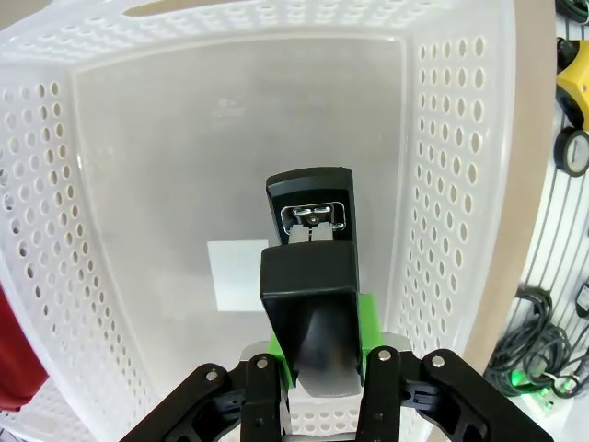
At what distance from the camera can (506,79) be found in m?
0.086

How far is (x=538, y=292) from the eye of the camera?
0.378m

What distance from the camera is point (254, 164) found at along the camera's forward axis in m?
0.171

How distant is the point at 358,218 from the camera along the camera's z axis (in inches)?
7.28

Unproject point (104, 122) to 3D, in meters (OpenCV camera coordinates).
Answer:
(-0.106, -0.057, 0.158)

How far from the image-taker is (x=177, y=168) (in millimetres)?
171

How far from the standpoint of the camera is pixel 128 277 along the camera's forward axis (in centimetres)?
19.8

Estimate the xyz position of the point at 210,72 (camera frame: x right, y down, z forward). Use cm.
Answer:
(-4.2, -7.7, 15.0)

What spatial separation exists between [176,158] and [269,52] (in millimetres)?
73

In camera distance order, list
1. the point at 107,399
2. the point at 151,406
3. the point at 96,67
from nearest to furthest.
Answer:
the point at 96,67 < the point at 107,399 < the point at 151,406

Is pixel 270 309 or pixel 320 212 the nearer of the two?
pixel 270 309

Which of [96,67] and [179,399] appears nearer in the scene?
[179,399]

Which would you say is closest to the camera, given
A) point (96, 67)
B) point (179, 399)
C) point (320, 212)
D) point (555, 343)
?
point (179, 399)

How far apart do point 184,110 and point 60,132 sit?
0.074 meters

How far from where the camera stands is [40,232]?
138 millimetres

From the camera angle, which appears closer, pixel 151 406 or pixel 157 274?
pixel 157 274

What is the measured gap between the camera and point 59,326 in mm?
149

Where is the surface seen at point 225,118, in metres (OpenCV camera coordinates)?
(-0.035, -0.055, 0.161)

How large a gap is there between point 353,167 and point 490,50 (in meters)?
0.096

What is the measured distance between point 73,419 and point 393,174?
325 millimetres

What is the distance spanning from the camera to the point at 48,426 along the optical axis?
20.2 cm

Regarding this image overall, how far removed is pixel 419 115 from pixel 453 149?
35 mm

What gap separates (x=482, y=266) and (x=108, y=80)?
7.85 inches
